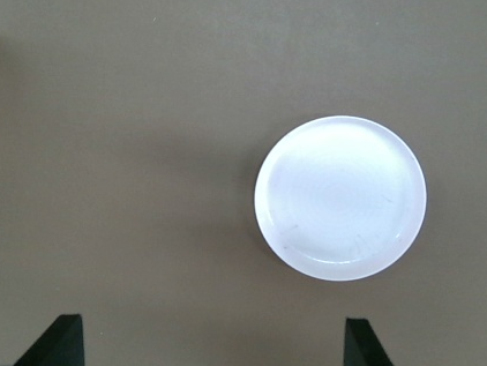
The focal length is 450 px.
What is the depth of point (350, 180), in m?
0.496
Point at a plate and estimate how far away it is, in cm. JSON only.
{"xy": [341, 189], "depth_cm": 49.9}
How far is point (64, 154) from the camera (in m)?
0.530
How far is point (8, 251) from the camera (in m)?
0.558
